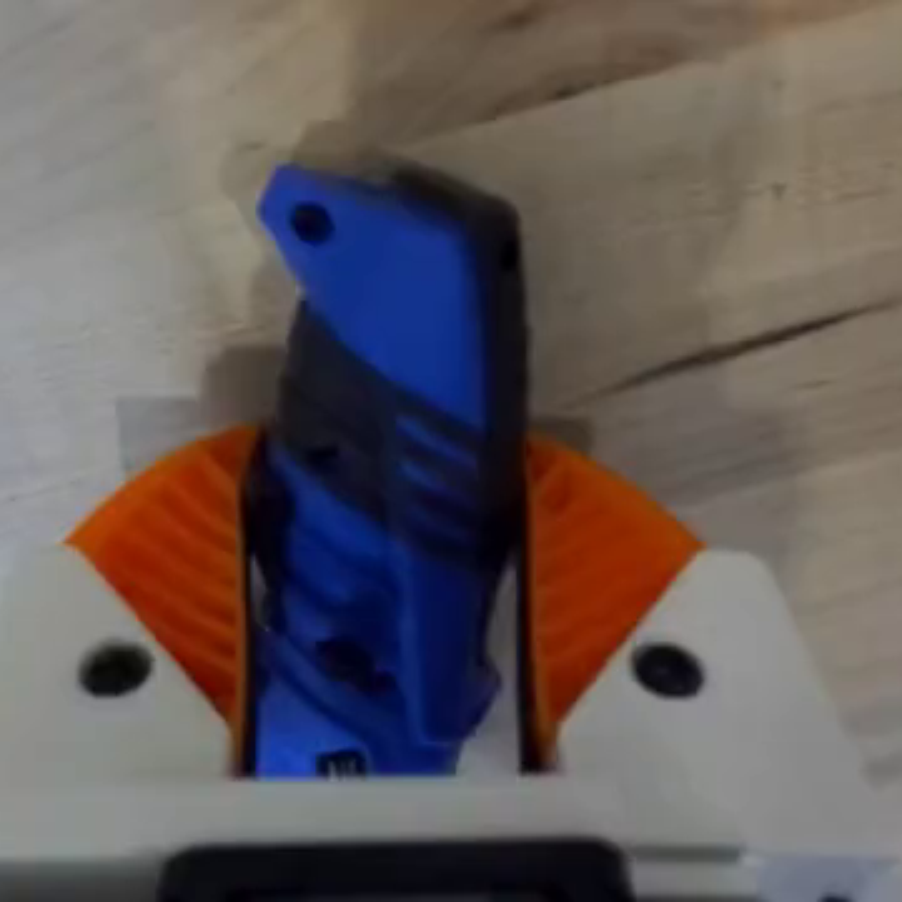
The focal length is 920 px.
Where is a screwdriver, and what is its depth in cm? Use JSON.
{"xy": [394, 326], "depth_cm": 16.4}
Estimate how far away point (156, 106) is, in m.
0.164
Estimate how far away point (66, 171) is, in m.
0.169
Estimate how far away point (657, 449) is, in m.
0.198
